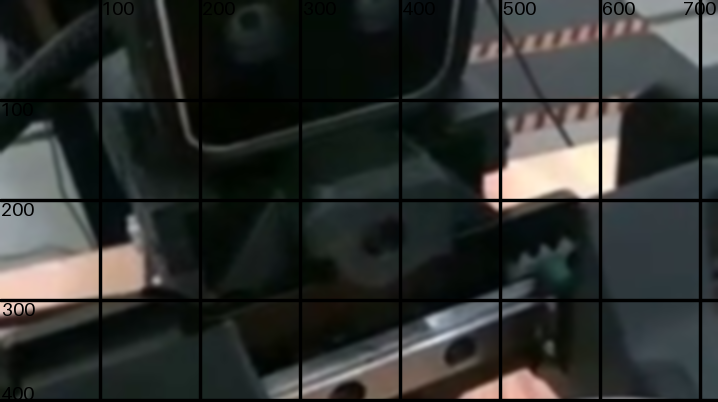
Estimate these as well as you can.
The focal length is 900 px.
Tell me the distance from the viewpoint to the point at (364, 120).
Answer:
135 mm
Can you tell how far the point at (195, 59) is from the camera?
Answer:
123 mm
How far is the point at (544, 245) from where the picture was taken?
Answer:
149 mm
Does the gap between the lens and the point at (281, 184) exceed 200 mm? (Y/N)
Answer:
N
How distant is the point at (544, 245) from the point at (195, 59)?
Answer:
64 mm
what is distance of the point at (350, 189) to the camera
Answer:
129 mm
